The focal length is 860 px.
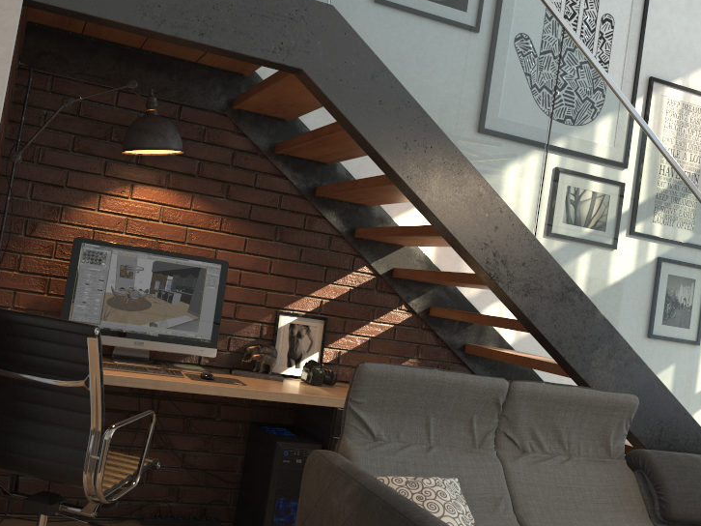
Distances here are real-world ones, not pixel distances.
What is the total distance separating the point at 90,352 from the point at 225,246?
150 centimetres

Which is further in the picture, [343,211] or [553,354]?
[343,211]

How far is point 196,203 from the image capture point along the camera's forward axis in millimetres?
4216

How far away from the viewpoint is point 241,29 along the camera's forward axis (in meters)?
3.05

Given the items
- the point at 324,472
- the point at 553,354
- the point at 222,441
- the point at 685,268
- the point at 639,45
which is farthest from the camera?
the point at 639,45

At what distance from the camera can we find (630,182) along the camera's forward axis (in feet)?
12.3

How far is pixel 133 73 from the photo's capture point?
407cm

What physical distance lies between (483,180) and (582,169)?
524 mm

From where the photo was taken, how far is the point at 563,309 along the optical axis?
3586 millimetres

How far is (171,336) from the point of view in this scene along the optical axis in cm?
400

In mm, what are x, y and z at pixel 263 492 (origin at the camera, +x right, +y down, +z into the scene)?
(-391, 1026, 3883)

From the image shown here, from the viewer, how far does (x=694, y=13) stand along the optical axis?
535 centimetres

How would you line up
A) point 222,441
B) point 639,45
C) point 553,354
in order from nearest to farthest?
point 553,354 < point 222,441 < point 639,45

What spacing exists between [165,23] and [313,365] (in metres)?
1.92

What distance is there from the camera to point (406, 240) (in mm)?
4149

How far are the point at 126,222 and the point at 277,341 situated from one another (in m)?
0.95

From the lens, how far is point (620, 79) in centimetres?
512

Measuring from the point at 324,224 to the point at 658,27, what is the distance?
253cm

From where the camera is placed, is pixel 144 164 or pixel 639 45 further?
pixel 639 45

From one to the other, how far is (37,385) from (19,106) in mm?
1541

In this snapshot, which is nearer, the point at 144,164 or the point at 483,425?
the point at 483,425

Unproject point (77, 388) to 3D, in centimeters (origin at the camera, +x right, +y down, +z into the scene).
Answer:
(-91, 42, 291)

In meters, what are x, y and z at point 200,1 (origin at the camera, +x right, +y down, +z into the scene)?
(-0.53, -0.92, 2.99)
